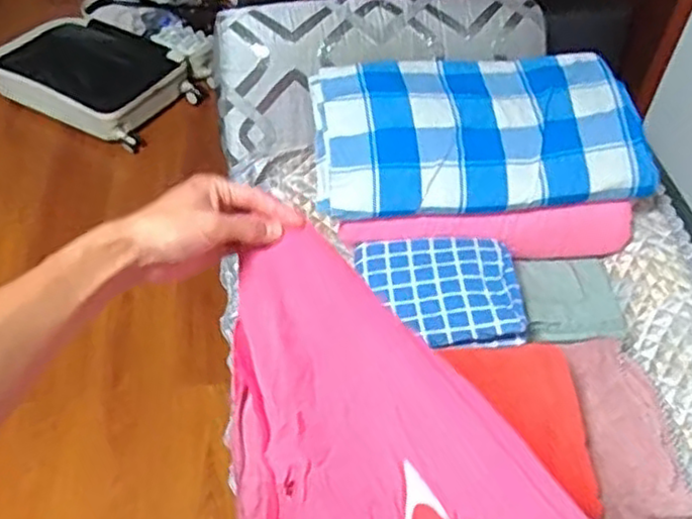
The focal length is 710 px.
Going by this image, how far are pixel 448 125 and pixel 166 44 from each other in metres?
1.421

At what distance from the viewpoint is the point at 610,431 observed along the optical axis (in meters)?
1.062

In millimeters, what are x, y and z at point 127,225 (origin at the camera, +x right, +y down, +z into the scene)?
(-155, -24, 502)

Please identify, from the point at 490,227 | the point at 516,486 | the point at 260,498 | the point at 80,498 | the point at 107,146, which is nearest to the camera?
the point at 516,486

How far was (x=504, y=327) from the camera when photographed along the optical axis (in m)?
1.104

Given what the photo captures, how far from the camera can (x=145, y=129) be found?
2.159m

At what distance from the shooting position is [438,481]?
1.589 ft

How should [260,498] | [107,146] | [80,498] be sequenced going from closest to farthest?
[260,498] → [80,498] → [107,146]

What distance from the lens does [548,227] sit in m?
1.264

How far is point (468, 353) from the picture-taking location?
42.83 inches

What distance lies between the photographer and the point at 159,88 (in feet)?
7.129

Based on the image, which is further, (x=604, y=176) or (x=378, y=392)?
(x=604, y=176)

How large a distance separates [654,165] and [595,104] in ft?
0.490

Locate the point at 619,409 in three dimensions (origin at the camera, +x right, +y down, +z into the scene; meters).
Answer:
(0.421, 0.230, 1.088)

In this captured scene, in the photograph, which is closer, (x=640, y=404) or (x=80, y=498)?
(x=640, y=404)

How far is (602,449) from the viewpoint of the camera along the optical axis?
1.044 metres

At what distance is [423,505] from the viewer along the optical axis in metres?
0.532

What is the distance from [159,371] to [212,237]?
1.218 metres

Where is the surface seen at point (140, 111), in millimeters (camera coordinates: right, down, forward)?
(-622, -449, 2147)

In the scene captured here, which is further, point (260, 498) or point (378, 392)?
point (260, 498)

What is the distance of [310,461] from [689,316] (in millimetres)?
821

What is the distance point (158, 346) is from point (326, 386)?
1.217m

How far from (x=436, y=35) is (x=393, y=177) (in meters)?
0.418
